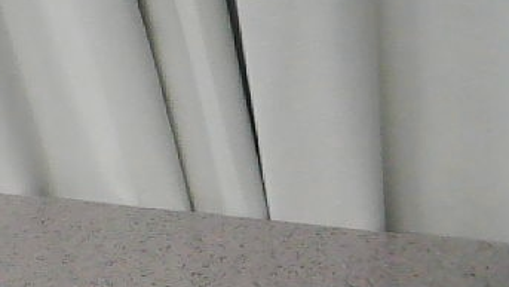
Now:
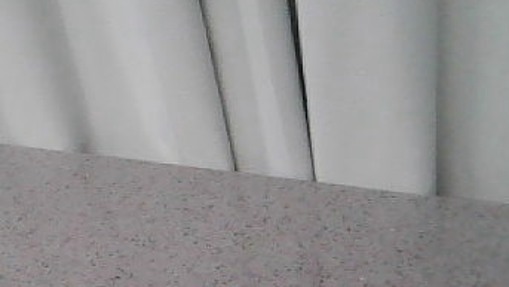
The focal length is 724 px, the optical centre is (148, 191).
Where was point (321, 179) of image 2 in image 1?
[274, 217]
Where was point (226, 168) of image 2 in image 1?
[182, 209]
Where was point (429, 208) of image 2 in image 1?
[379, 244]
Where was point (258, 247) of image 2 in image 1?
out of view
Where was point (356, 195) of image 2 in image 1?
[309, 232]
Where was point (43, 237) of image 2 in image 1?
[1, 282]
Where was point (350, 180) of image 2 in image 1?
[303, 218]
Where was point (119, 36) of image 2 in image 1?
[74, 81]
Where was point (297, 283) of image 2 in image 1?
out of view
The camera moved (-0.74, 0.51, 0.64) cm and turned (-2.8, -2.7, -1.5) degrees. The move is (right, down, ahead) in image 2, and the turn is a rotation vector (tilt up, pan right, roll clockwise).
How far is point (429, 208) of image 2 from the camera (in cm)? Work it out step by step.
Match in image 1: (379, 244)
Lens distortion: small
Corrected for the turn = (379, 244) rotated by (2.8, 2.7, 1.5) degrees = (416, 216)
Parallax in x = 416 - 429 = -13 px
Pixels from centre = 416 - 148 = 268 px
Depth = (focal length * move right - pixels from centre * move ahead) / parallax = (724 * (-0.74) - 268 * 0.64) / (-13) = (-535.76 - 171.52) / (-13) = -707.28 / (-13) = 54.4 cm
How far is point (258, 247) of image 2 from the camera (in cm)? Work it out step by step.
Match in image 1: out of view, so can't triangulate
Estimated depth: about 55.2 cm
